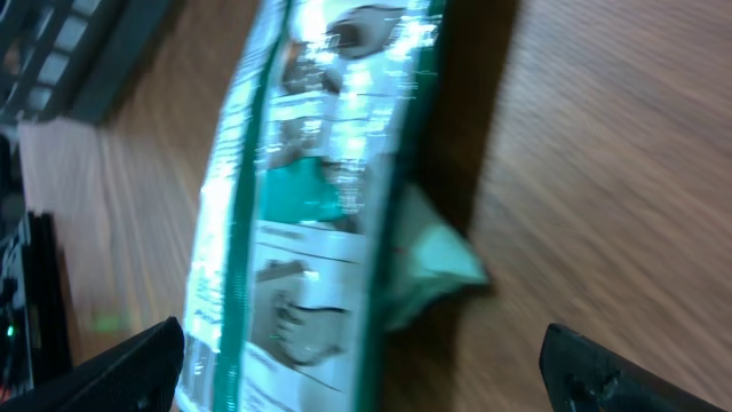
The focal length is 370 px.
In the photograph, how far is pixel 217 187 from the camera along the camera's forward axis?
0.18 meters

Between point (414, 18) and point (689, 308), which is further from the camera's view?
point (414, 18)

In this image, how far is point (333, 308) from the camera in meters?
0.11

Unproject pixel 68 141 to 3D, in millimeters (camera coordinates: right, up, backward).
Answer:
(-331, 72, -413)

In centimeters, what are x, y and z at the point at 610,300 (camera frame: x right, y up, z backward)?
(7.8, -3.0, -11.6)

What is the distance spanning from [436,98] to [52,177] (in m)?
0.47

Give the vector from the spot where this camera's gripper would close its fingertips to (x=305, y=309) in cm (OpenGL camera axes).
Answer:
(-1.8, 0.1, -2.5)

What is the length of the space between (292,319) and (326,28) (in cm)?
10.6

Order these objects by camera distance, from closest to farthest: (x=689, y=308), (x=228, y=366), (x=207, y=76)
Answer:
(x=689, y=308), (x=228, y=366), (x=207, y=76)

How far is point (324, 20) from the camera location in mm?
140

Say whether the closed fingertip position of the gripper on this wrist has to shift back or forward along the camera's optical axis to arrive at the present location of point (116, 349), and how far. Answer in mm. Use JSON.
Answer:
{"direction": "back", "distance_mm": 21}

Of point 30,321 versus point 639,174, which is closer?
point 639,174

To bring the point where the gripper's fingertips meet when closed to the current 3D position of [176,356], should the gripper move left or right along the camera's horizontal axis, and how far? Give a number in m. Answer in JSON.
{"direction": "left", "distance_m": 0.046}

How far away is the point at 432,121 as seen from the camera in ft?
0.53

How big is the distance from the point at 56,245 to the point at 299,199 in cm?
38.9

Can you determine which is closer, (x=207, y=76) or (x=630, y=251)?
(x=630, y=251)

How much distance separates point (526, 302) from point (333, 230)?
72 mm

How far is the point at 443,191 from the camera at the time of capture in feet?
0.50

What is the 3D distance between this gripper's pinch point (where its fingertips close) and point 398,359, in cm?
6.5

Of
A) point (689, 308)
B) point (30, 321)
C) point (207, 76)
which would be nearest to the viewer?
point (689, 308)

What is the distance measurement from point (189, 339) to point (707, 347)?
19.7cm

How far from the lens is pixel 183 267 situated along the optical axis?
0.811 feet

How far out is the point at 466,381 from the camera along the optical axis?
136 millimetres

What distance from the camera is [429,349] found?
0.14m

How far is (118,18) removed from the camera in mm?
305

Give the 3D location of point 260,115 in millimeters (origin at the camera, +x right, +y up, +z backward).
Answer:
(-43, 38, -157)

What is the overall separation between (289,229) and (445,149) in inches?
2.87
